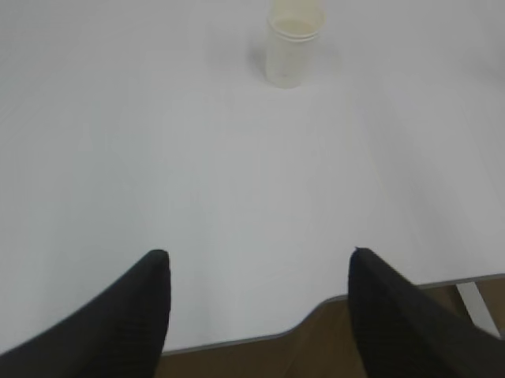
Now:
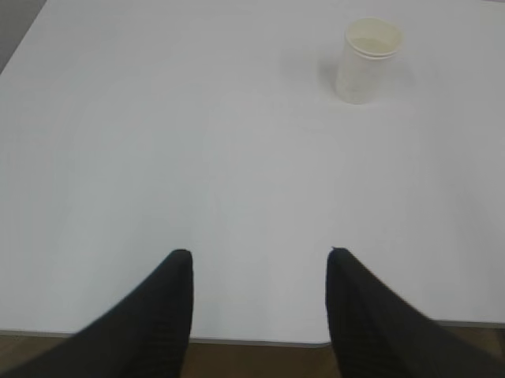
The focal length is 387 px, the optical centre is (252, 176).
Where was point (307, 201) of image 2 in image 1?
[253, 193]
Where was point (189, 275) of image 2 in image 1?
on the gripper
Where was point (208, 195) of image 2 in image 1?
[150, 202]
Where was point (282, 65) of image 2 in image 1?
[209, 56]
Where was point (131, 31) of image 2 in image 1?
[40, 35]
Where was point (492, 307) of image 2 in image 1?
[438, 268]
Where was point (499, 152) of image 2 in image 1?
[426, 118]
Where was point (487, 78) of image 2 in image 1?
[407, 48]
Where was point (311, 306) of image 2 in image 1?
[269, 298]
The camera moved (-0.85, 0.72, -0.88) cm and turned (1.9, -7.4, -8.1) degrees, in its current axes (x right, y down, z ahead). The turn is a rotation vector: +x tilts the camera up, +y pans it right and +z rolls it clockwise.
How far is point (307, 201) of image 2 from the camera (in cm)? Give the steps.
Match in image 1: (253, 193)
Lens distortion: small
Without the rotation = (253, 193) rotated by (-1.9, 7.4, 8.1) degrees = (300, 210)
Shift in y = 210 - 201 = 9 px, too small to triangulate
Depth by eye ≈ 38.4 cm
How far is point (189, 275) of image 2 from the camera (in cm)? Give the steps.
Match in image 1: it moves with the camera, so can't triangulate
Depth by eye ≈ 11.2 cm
